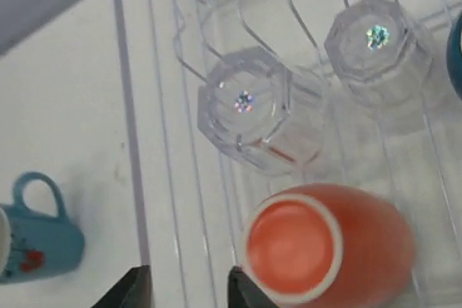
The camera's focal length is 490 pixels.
- If I tell someone standing where the camera is to look right of the orange mug at column 327, row 247 to find the blue mug at column 15, row 243, is that correct advice?
= no
- If the arm adds an item to the left end of the row formed by the blue mug at column 15, row 243 and the orange mug at column 327, row 247, which one does it go next to, the blue mug at column 15, row 243 or the orange mug at column 327, row 247?
= the blue mug
- Cutting a taut straight cable from the camera to each object, which object, the blue mug at column 15, row 243 or the orange mug at column 327, row 247, gets the longer cable?
= the blue mug
